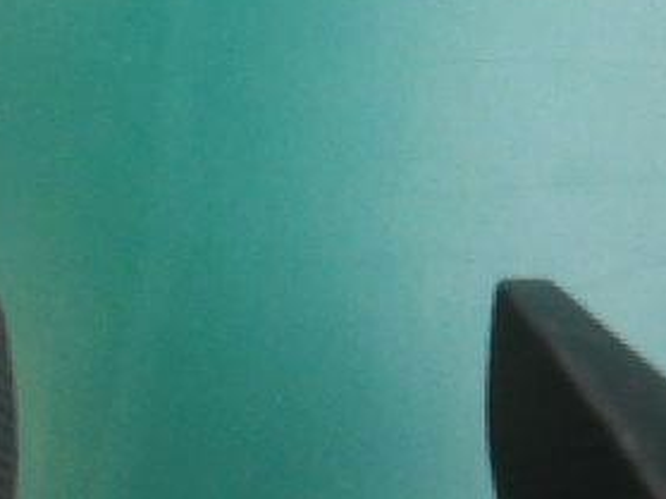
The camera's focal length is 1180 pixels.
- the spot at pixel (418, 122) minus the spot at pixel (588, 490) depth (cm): 20.6
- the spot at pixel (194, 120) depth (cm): 30.2
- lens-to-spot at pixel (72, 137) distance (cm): 30.1
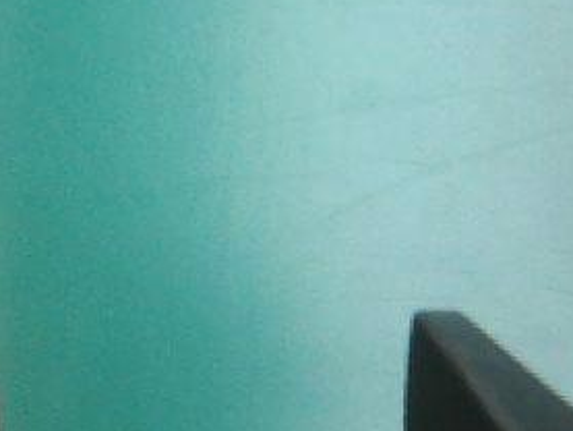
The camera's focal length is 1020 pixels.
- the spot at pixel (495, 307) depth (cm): 29.0
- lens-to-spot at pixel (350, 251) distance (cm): 28.8
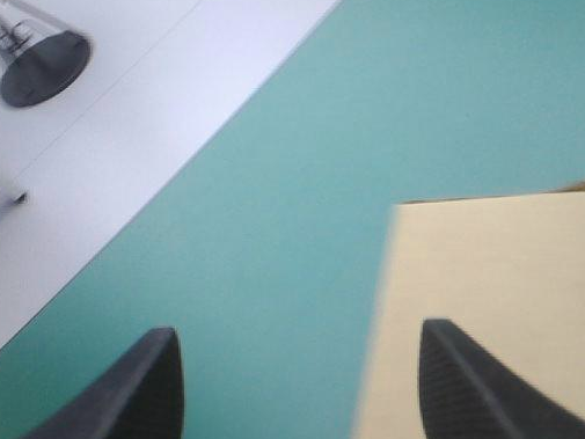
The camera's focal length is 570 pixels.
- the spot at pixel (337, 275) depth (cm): 49.1
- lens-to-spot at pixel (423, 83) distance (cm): 58.6
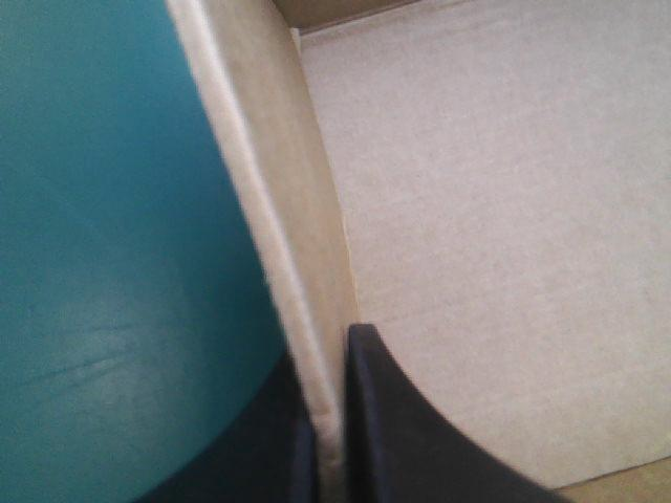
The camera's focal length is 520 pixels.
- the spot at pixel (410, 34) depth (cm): 16.3
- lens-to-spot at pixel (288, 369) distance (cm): 9.4
